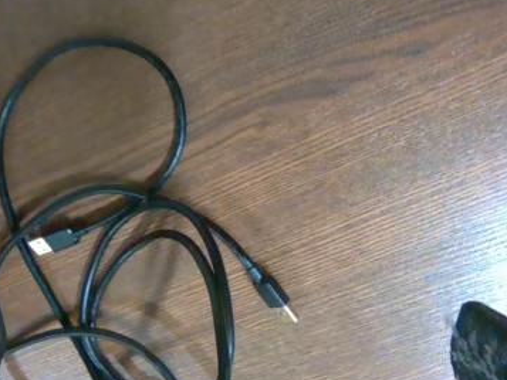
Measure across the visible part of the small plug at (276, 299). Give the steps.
Actual span ≈ 4.2 cm
Edges: (253, 267), (294, 323)
Span in the image = √((294 − 253)² + (323 − 267)²) = 69 px
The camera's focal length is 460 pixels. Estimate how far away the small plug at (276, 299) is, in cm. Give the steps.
Depth = focal length × actual span / span in the image = 460 × 4.2 / 69 = 28.0 cm
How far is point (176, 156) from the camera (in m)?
0.28
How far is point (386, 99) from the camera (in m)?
0.26
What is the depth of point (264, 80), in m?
0.27
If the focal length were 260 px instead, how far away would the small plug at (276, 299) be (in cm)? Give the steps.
Depth = focal length × actual span / span in the image = 260 × 4.2 / 69 = 15.8 cm
